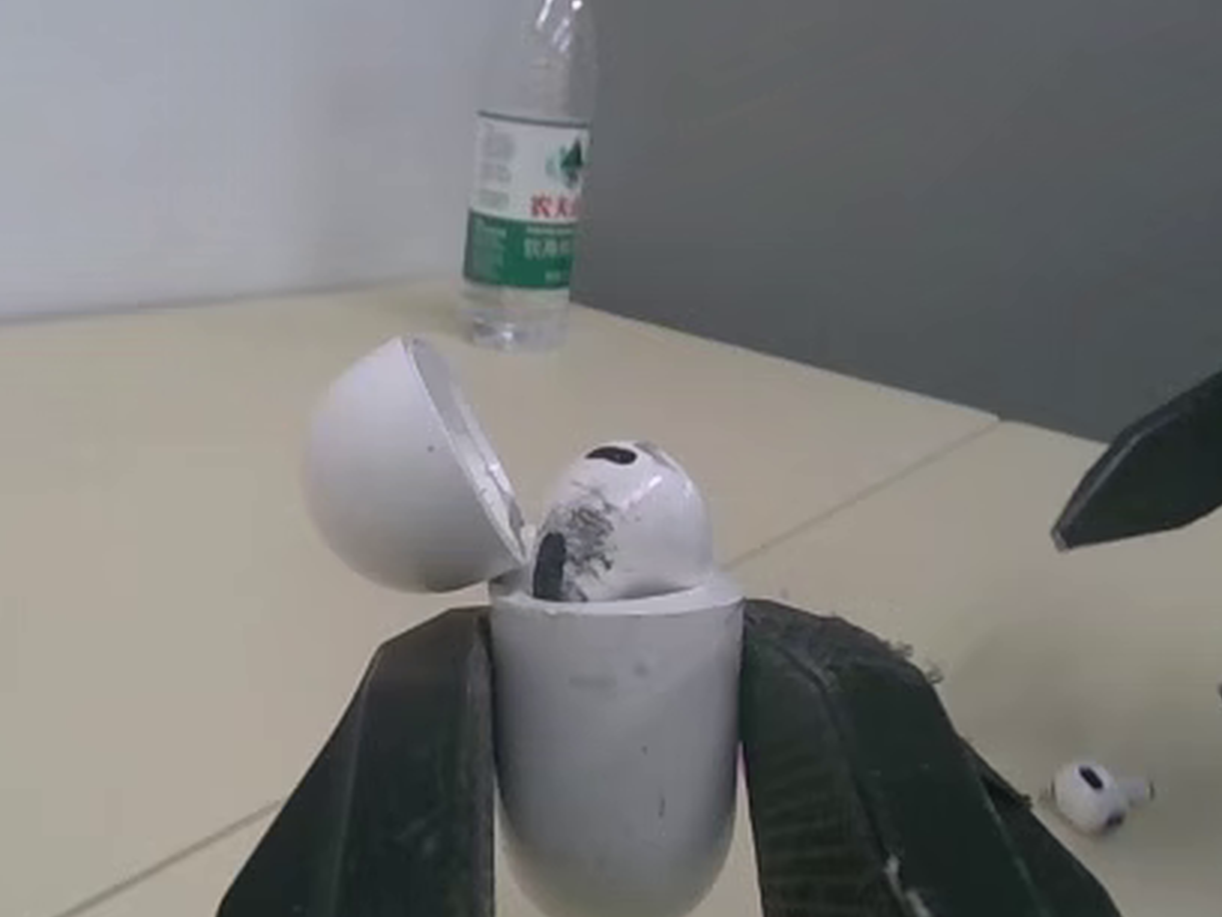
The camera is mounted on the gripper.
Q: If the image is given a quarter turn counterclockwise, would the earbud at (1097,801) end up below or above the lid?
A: above
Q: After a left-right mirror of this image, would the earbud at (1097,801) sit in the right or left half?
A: left
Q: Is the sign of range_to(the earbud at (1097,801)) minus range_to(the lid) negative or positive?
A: positive
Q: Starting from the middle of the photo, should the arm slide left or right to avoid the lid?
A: right
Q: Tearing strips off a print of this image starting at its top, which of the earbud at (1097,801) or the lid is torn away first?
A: the lid
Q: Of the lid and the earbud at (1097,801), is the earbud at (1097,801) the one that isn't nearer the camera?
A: yes
